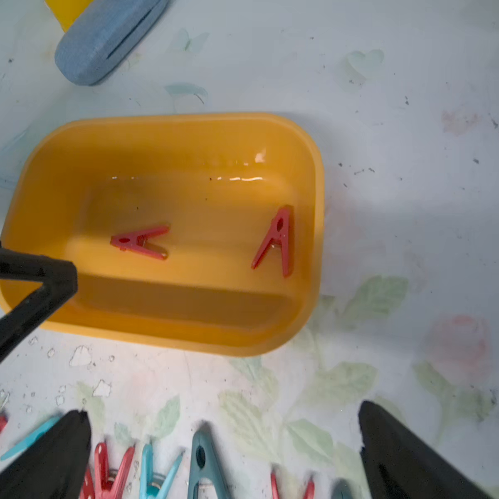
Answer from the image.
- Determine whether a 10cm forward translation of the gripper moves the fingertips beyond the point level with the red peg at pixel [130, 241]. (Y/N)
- N
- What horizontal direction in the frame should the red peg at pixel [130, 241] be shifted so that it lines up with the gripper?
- right
